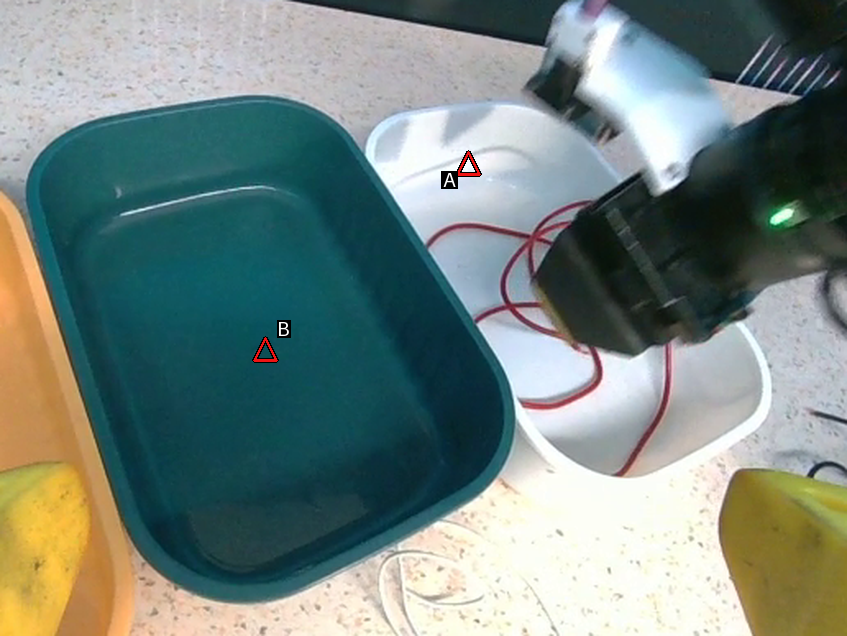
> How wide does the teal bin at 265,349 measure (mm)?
164 millimeters.
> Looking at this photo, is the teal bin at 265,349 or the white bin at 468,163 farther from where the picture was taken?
The white bin.
